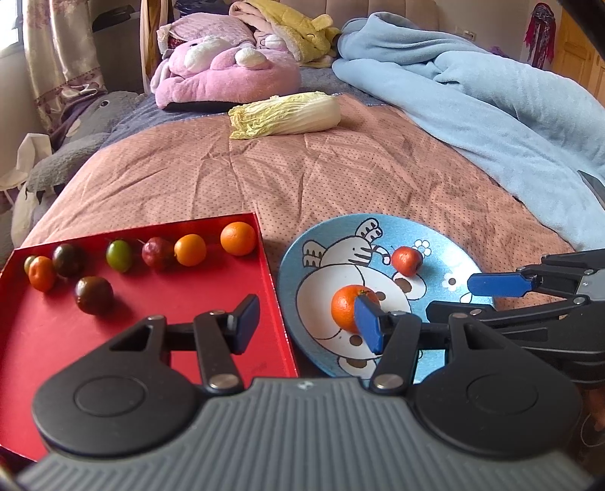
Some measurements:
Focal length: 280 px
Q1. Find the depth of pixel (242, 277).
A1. about 26.0 centimetres

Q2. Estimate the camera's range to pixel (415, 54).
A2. about 66.9 centimetres

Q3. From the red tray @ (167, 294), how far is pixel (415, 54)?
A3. about 86.1 centimetres

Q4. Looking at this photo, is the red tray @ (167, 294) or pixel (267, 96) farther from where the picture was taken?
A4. pixel (267, 96)

